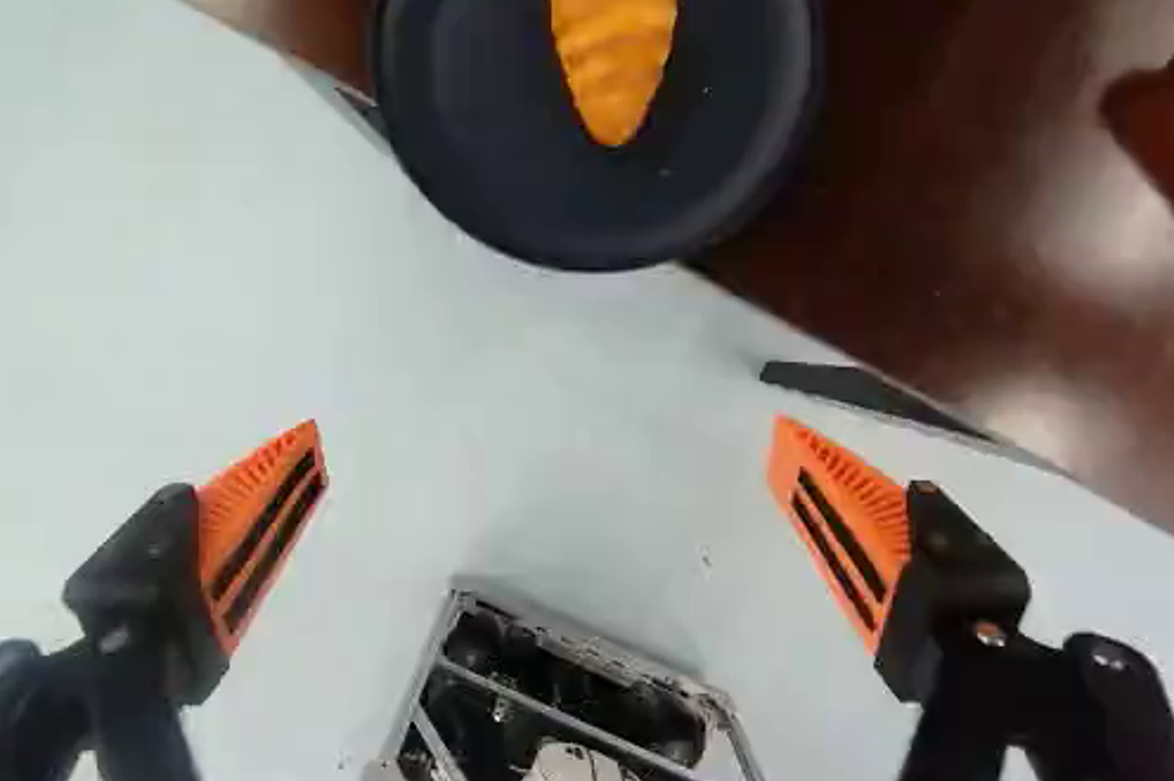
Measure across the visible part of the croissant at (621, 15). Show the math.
Actual size ≈ 6.7 cm
Edge pixels: (552, 15), (675, 15)
Size in the image = 675 − 552 = 123 px
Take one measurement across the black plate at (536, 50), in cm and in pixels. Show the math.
Actual size ≈ 26.0 cm
Edge pixels: (372, 50), (817, 50)
Size in the image = 817 − 372 = 445 px
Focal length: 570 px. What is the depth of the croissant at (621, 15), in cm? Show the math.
Depth = focal length × actual size / size in the image = 570 × 6.7 / 123 = 31.0 cm
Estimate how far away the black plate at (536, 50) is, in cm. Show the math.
Depth = focal length × actual size / size in the image = 570 × 26.0 / 445 = 33.3 cm
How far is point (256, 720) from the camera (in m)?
1.095
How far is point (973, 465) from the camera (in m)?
1.017
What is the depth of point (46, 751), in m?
0.103
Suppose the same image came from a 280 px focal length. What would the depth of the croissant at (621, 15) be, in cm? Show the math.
Depth = focal length × actual size / size in the image = 280 × 6.7 / 123 = 15.3 cm
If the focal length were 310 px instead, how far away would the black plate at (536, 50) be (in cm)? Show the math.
Depth = focal length × actual size / size in the image = 310 × 26.0 / 445 = 18.1 cm
